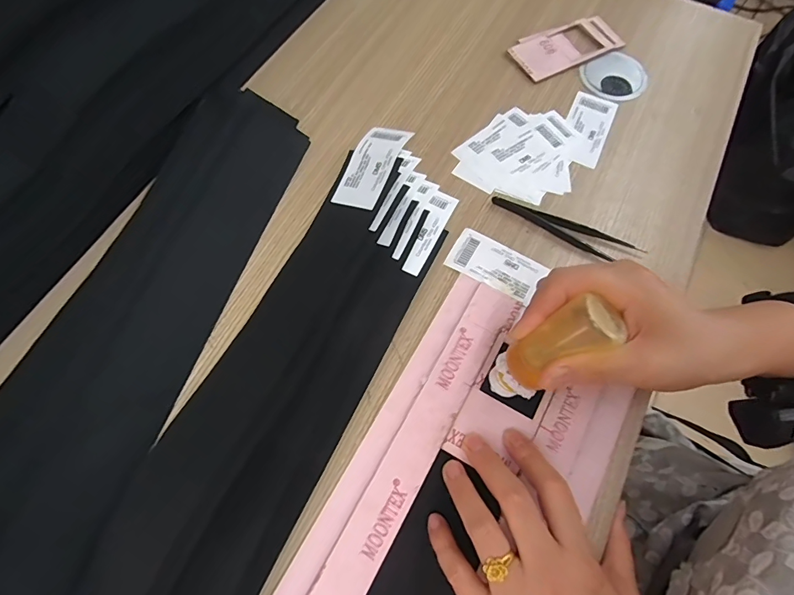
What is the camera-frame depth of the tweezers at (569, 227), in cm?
35.5
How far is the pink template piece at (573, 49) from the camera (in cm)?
43.8
